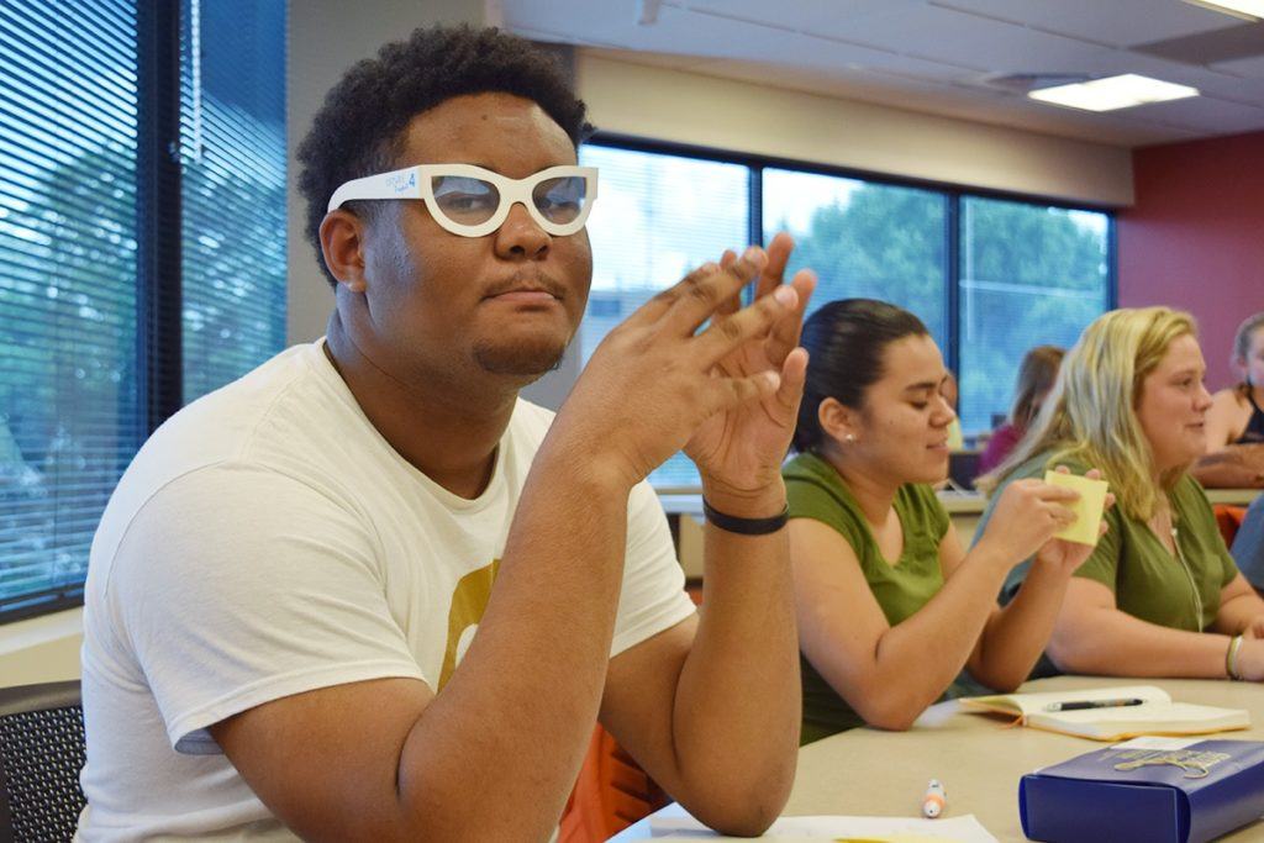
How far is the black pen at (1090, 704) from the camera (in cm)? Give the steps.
Opposite edges: (1047, 707), (1144, 700)
Real size across the view ≈ 14.4 cm
Size in pixels = √((1144 - 1047)² + (707 - 700)²) = 97 px
Focal length ≈ 1300 px
Distance from the camera = focal length · real size / size in pixels = 1300 · 14.4 / 97 = 193.0 cm
